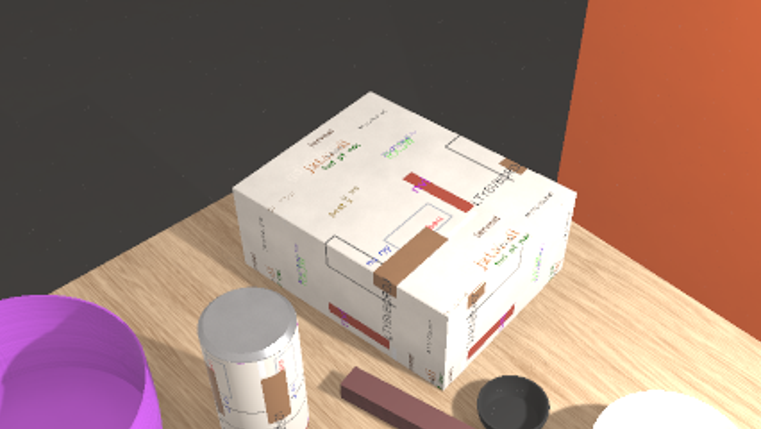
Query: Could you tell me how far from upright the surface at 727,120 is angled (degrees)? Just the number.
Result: 0
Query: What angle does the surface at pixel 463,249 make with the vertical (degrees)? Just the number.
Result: 90
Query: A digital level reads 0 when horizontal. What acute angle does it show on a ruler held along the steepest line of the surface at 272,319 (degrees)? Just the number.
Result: 0
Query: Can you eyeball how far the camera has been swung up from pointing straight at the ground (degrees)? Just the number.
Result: 48
